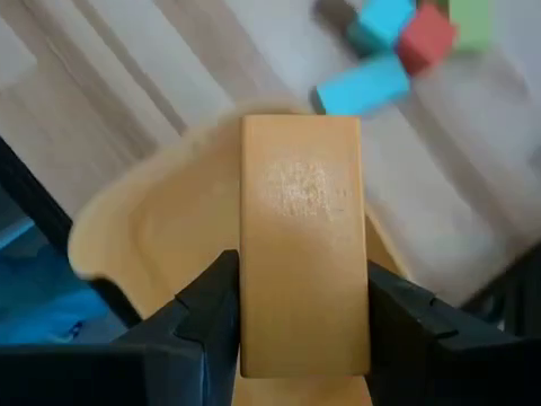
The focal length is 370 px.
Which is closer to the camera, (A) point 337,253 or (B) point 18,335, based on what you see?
(A) point 337,253

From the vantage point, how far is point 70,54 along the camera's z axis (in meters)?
0.248

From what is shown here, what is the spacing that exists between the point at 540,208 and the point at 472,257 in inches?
2.47

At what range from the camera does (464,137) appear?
0.886 feet

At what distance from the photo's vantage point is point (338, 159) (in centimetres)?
9.1

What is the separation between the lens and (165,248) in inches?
9.97

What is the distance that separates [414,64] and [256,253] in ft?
0.732

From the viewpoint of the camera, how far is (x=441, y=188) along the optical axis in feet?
0.889

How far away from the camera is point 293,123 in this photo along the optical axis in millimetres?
91

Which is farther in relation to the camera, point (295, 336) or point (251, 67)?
point (251, 67)

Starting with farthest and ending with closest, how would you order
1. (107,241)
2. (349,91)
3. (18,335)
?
(18,335) > (349,91) > (107,241)

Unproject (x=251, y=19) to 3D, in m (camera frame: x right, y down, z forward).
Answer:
(-0.013, -0.128, 0.255)

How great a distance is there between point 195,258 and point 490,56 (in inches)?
10.13

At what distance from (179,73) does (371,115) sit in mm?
139

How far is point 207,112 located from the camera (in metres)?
0.256

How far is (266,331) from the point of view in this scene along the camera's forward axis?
8.3 centimetres

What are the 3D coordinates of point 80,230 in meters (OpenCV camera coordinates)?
(-0.095, 0.014, 0.178)

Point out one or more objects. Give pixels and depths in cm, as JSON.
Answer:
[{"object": "long tan-orange bar", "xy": [301, 226], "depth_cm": 8.8}, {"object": "yellow tray", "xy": [147, 241], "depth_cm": 24.9}]
